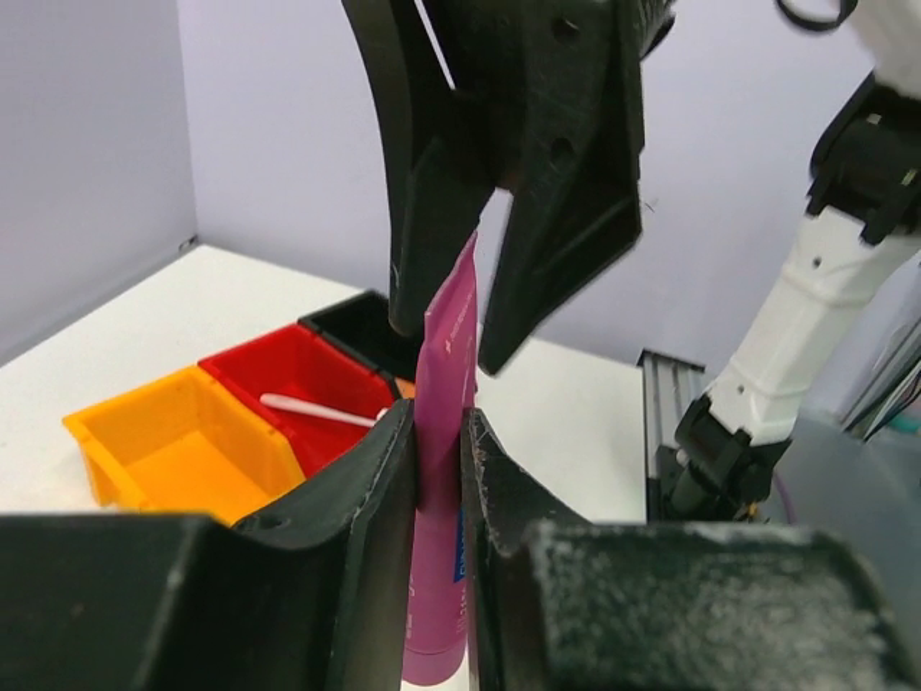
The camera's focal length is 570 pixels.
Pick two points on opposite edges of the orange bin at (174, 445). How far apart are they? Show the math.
Real span ≈ 15.3 cm
Edge pixels: (94, 492), (266, 422)
Span in the image = √((266 − 94)² + (492 − 422)²) = 186 px
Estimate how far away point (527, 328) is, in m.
0.20
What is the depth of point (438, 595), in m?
0.15
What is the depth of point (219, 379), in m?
0.53
